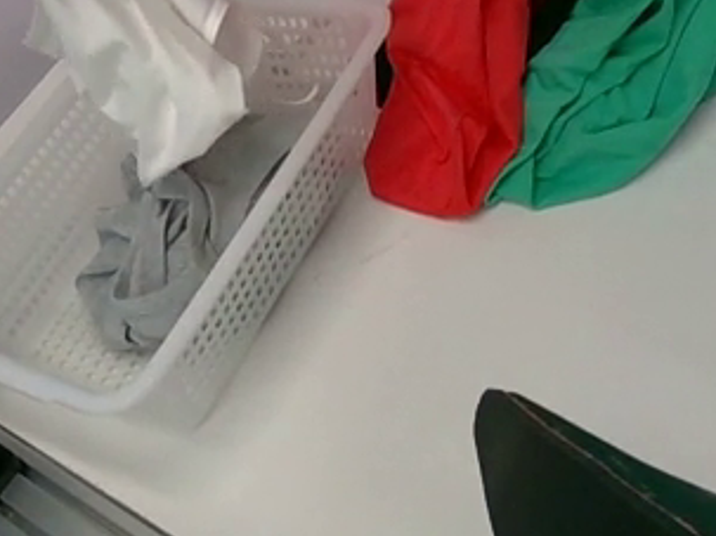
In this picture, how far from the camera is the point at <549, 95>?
61.8 cm
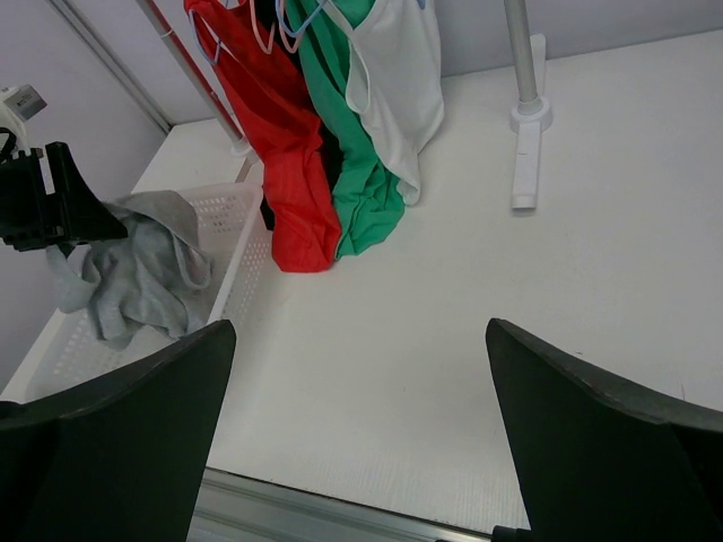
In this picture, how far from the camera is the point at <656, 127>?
57.9 cm
